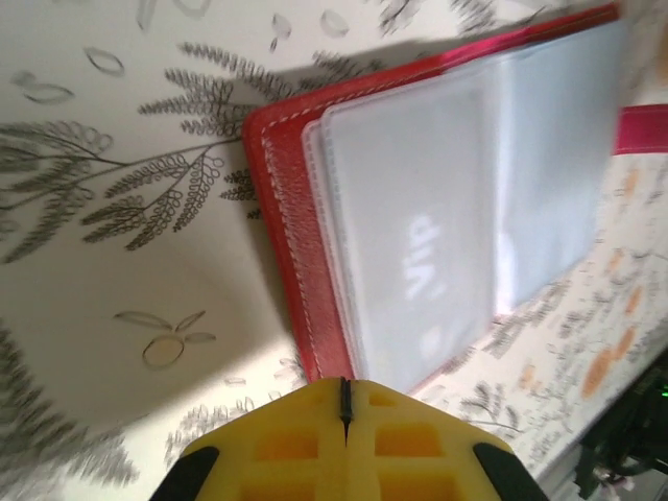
What distance separates the spot at (327, 400) from the camera? (in cm) 7.9
What distance separates the spot at (404, 454) from the camera? (in cm) 7.1
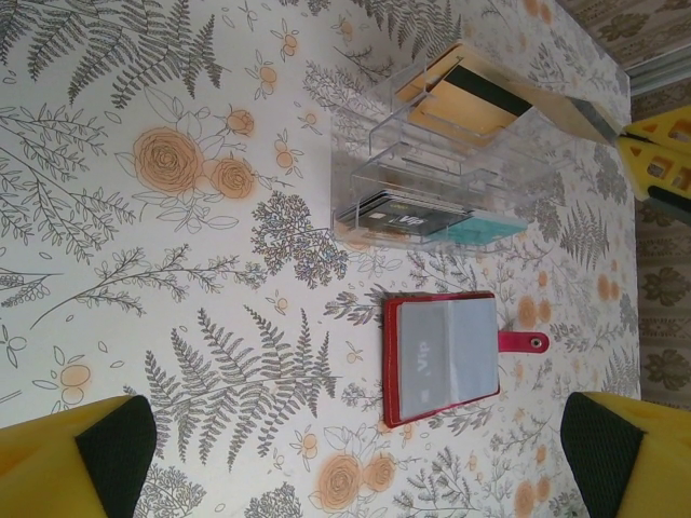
What distance separates the spot at (181, 101) from the camera? (in cm) 25.9
What distance separates the spot at (636, 336) from the camera? (in cm) 67.8
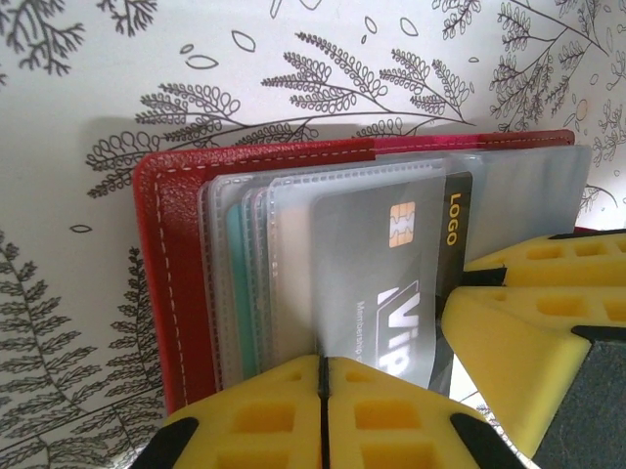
What distance separates the spot at (281, 167) from the camera? (in cm) 8.2
What distance separates the spot at (489, 261) from the camera? (in cm) 12.1
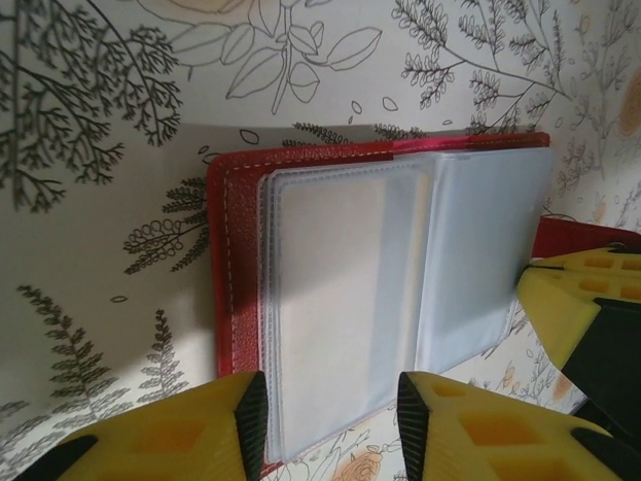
What distance separates the spot at (622, 164) from the camera? (in cm) 24.6
What distance separates the spot at (433, 329) from the camera? (in cm) 15.7
